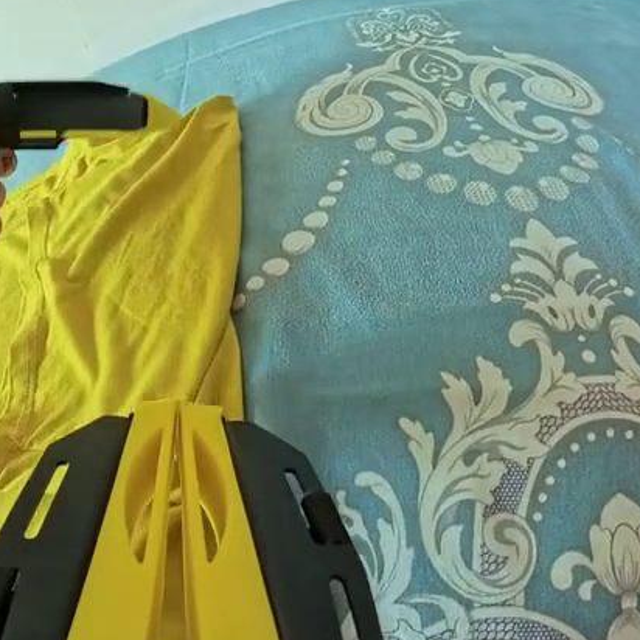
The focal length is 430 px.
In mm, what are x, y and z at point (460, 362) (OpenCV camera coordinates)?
(72, 19, 223)

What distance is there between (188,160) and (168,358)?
0.21m

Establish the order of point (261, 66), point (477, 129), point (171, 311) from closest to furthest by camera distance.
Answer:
1. point (171, 311)
2. point (477, 129)
3. point (261, 66)

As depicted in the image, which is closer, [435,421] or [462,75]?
[435,421]

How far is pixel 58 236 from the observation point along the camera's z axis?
371 millimetres

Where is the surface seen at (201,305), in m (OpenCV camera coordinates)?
(-0.073, -0.010, 0.267)

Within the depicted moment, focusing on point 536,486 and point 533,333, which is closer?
point 536,486

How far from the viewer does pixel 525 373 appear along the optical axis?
21.3cm

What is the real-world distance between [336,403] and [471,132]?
243mm

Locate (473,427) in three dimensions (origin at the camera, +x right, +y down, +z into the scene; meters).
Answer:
(0.074, 0.047, 0.203)

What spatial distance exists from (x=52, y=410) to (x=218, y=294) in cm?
14.2

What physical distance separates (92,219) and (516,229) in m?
0.34

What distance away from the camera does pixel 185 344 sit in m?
0.25

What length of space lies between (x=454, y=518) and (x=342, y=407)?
7.6 centimetres

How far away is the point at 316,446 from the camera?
0.21m

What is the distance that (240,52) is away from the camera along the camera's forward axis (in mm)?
514

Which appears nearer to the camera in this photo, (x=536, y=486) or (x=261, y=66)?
(x=536, y=486)

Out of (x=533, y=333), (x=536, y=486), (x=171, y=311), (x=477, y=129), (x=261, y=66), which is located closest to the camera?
(x=536, y=486)

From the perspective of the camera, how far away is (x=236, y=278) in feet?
0.94

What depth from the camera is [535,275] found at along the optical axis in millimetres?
245

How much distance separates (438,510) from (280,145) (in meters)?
0.31

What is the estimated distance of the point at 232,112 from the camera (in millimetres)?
403

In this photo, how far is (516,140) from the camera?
31.7 centimetres
